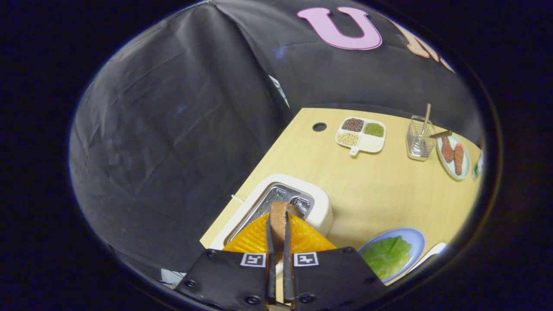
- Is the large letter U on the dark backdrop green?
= No, the letter U is pinkish-purple.
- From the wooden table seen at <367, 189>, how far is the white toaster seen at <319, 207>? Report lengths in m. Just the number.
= 0.217
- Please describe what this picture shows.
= A fisheye view shows a gripper holding a brown item over a white appliance with a metallic top, on a pale wooden table that also holds plates of food, a compartmented tray and a clear or wire container, with dark fabric behind.
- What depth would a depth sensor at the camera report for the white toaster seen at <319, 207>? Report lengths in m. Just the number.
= 0.152
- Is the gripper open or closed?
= Closed around a brown item.
